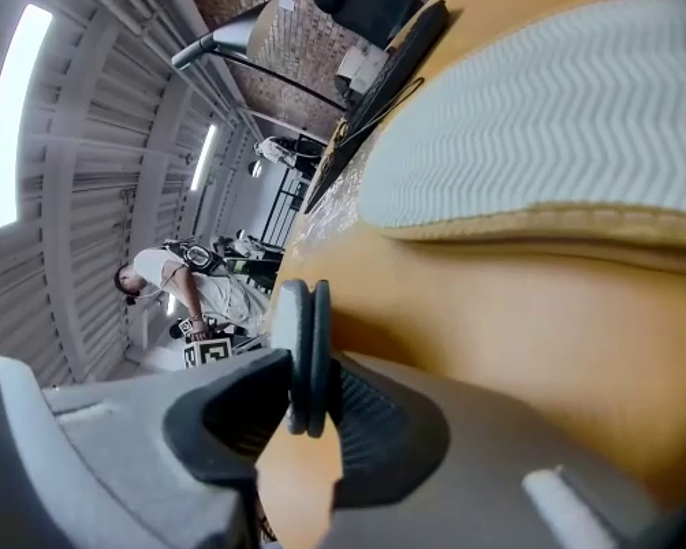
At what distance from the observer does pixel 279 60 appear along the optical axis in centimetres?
165.0

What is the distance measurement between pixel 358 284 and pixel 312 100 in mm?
3680

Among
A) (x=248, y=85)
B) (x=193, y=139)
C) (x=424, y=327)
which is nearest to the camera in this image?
(x=424, y=327)

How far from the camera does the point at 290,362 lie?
0.098 m

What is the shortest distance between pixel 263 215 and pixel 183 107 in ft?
10.147

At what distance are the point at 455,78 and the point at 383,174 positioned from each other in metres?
0.085

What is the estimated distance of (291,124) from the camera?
399.4 cm

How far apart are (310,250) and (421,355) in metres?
0.321

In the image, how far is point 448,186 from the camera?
9.4 centimetres

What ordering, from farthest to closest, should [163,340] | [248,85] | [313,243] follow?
[163,340] > [248,85] > [313,243]

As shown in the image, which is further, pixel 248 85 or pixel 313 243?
pixel 248 85

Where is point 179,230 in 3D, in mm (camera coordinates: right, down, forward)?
(-3800, -971, 3827)

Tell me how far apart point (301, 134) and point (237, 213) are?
8.281ft

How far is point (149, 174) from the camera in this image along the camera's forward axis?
1.958 meters

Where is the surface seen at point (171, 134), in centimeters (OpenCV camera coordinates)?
(-235.0, -193.3, 186.1)

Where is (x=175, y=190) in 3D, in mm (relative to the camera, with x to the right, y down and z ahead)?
(-3313, -1632, 3065)

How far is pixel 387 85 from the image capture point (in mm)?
213

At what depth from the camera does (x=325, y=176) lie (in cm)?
35.6

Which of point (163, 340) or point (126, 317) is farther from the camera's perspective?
point (163, 340)

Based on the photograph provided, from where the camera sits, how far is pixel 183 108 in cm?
180.5

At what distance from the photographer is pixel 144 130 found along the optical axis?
1.592 m

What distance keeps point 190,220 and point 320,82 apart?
413.8cm

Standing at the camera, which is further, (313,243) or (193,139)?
(193,139)
